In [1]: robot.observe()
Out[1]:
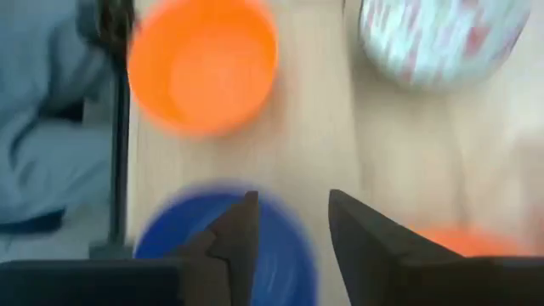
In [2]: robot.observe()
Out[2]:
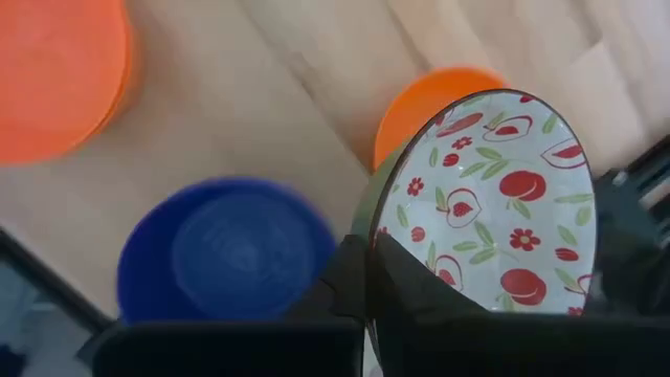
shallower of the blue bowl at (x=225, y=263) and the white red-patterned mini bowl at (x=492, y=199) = the white red-patterned mini bowl
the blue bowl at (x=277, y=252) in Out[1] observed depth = 20.8 cm
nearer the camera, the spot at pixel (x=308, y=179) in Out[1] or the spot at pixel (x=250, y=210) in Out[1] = the spot at pixel (x=250, y=210) in Out[1]
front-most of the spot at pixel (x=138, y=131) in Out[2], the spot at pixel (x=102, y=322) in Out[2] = the spot at pixel (x=138, y=131) in Out[2]
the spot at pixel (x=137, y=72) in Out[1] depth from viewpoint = 22.2 cm
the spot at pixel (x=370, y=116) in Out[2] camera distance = 27.8 cm
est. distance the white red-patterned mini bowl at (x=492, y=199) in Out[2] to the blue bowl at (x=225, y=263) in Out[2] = 16.6 cm
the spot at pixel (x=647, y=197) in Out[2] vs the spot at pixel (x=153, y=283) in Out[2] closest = the spot at pixel (x=153, y=283) in Out[2]
